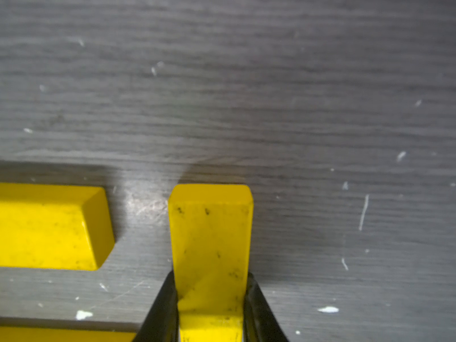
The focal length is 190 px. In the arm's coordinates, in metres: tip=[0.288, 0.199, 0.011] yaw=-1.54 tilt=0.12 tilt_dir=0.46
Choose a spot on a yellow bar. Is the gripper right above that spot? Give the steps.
Yellow bar: at (209, 210)
Spot straight below the gripper: (220, 281)
Error right in the picture ≈ -0.004 m
Error up in the picture ≈ 0.046 m
Picture right, in the arm's axes = (cos(yaw), sin(yaw)) = (cos(-1.54), sin(-1.54)) = (0.031, -1.000)
Picture up, in the arm's axes = (-sin(yaw), cos(yaw)) = (1.000, 0.031)
Move = error right × picture right + error up × picture up = -0.004 × (0.031, -1.000) + 0.046 × (1.000, 0.031) = (0.046, 0.005) m
Target = tip + move = (0.288, 0.199) + (0.046, 0.005) = (0.334, 0.204) m
Length of the move = √(0.046² + 0.005²) = 0.046 m
Lined up (within 0.02 m)? 0.046 ≥ 0.02, so no
